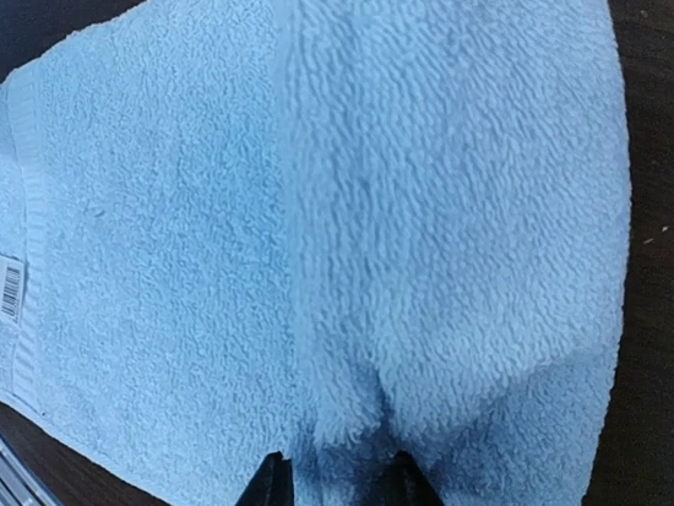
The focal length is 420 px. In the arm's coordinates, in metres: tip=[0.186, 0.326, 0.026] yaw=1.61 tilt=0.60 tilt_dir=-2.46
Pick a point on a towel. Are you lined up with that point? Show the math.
Towel: pixel (303, 205)
Going straight down, the gripper lands at: (338, 471)
Offset right in the image ≈ -0.002 m
Offset up in the image ≈ 0.063 m
Image right, in the arm's axes = (cos(yaw), sin(yaw)) = (cos(1.61), sin(1.61)) = (-0.039, 0.999)
Image up, in the arm's axes = (-sin(yaw), cos(yaw)) = (-0.999, -0.039)
Move = offset right · image right + offset up · image up = -0.002 · (-0.039, 0.999) + 0.063 · (-0.999, -0.039) = (-0.063, -0.004) m
New position = tip + move = (0.186, 0.326) + (-0.063, -0.004) = (0.123, 0.322) m
Distance to move = √((-0.063)² + (-0.004)²) = 0.063 m
Lined up (within 0.02 m)? 0.063 ≥ 0.02, so no
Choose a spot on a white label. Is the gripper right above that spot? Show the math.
White label: pixel (3, 275)
Going straight down, the gripper lands at: (338, 471)
Offset right in the image ≈ -0.171 m
Offset up in the image ≈ 0.048 m
Image right, in the arm's axes = (cos(yaw), sin(yaw)) = (cos(1.61), sin(1.61)) = (-0.039, 0.999)
Image up, in the arm's axes = (-sin(yaw), cos(yaw)) = (-0.999, -0.039)
Move = offset right · image right + offset up · image up = -0.171 · (-0.039, 0.999) + 0.048 · (-0.999, -0.039) = (-0.041, -0.173) m
New position = tip + move = (0.186, 0.326) + (-0.041, -0.173) = (0.145, 0.153) m
Distance to move = √((-0.041)² + (-0.173)²) = 0.178 m
Lined up (within 0.02 m)? 0.178 ≥ 0.02, so no
